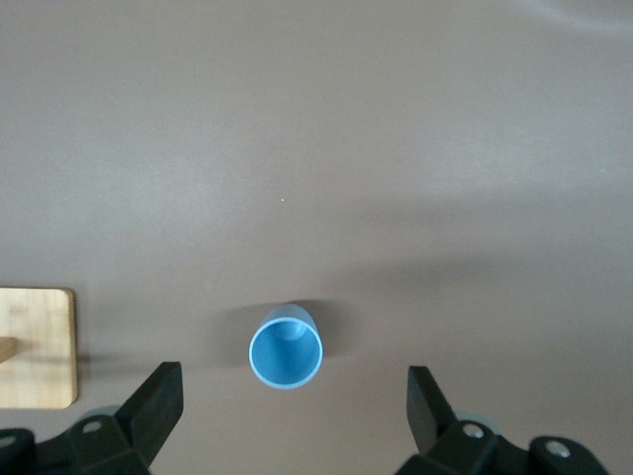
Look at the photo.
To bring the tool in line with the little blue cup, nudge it left.
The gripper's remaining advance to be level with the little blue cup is 0.333 metres.
